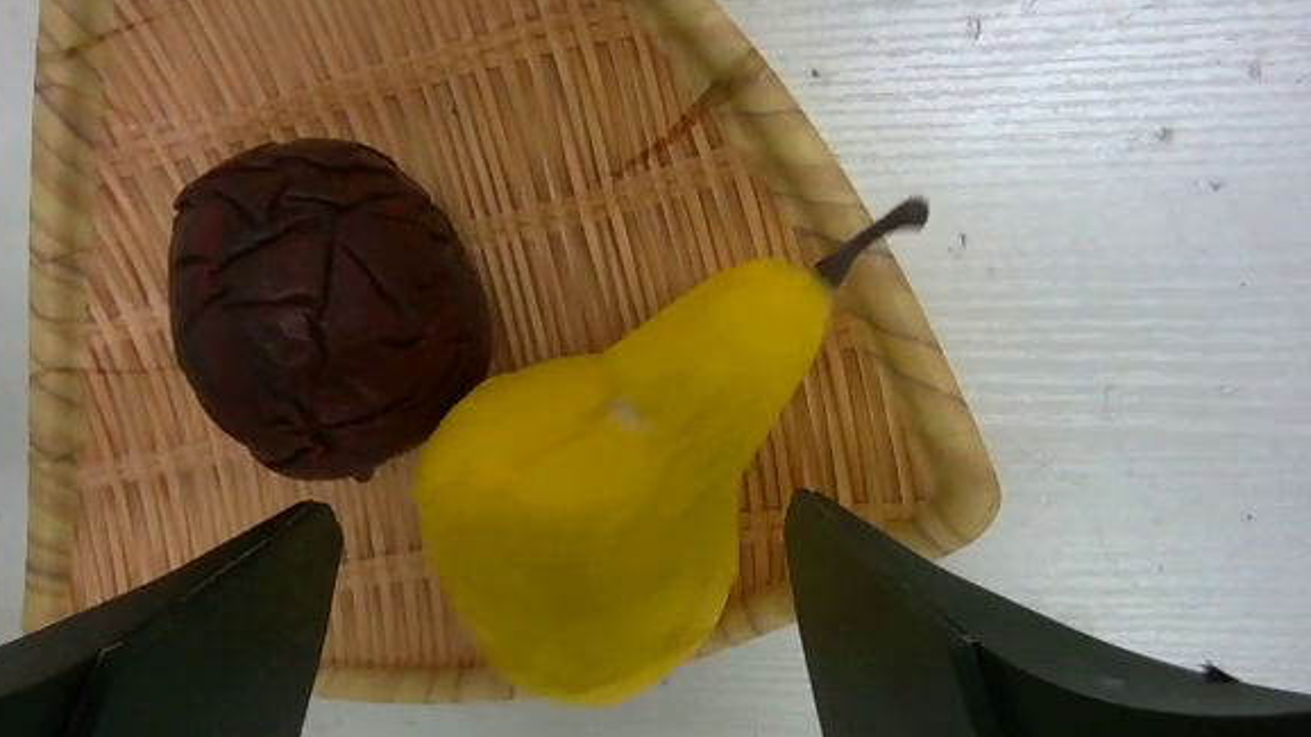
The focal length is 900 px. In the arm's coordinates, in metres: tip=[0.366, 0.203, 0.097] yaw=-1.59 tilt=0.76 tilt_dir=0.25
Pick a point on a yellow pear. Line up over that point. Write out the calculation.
Yellow pear: at (597, 497)
Spot straight below the gripper: (562, 514)
Offset right in the image ≈ 0.006 m
Offset up in the image ≈ 0.003 m
Image right, in the arm's axes = (cos(yaw), sin(yaw)) = (cos(-1.59), sin(-1.59)) = (-0.019, -1.000)
Image up, in the arm's axes = (-sin(yaw), cos(yaw)) = (1.000, -0.019)
Move = offset right * image right + offset up * image up = 0.006 * (-0.019, -1.000) + 0.003 * (1.000, -0.019) = (0.003, -0.006) m
Target = tip + move = (0.366, 0.203) + (0.003, -0.006) = (0.369, 0.197) m
Length of the move = sqrt(0.003^2 + (-0.006)^2) = 0.007 m
Lined up to begin with (within 0.02 m)? 0.007 < 0.02, so yes
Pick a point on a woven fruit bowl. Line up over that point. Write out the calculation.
Woven fruit bowl: at (268, 35)
Spot straight below the gripper: (562, 514)
Offset right in the image ≈ -0.079 m
Offset up in the image ≈ 0.095 m
Image right, in the arm's axes = (cos(yaw), sin(yaw)) = (cos(-1.59), sin(-1.59)) = (-0.019, -1.000)
Image up, in the arm's axes = (-sin(yaw), cos(yaw)) = (1.000, -0.019)
Move = offset right * image right + offset up * image up = -0.079 * (-0.019, -1.000) + 0.095 * (1.000, -0.019) = (0.097, 0.077) m
Target = tip + move = (0.366, 0.203) + (0.097, 0.077) = (0.463, 0.280) m
Length of the move = sqrt(0.097^2 + 0.077^2) = 0.124 m
Lined up to begin with (within 0.02 m)? 0.124 >= 0.02, so no
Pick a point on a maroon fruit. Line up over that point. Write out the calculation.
Maroon fruit: at (323, 305)
Spot straight below the gripper: (562, 514)
Offset right in the image ≈ -0.049 m
Offset up in the image ≈ 0.035 m
Image right, in the arm's axes = (cos(yaw), sin(yaw)) = (cos(-1.59), sin(-1.59)) = (-0.019, -1.000)
Image up, in the arm's axes = (-sin(yaw), cos(yaw)) = (1.000, -0.019)
Move = offset right * image right + offset up * image up = -0.049 * (-0.019, -1.000) + 0.035 * (1.000, -0.019) = (0.036, 0.048) m
Target = tip + move = (0.366, 0.203) + (0.036, 0.048) = (0.402, 0.251) m
Length of the move = sqrt(0.036^2 + 0.048^2) = 0.060 m
Lined up to begin with (within 0.02 m)? 0.060 >= 0.02, so no
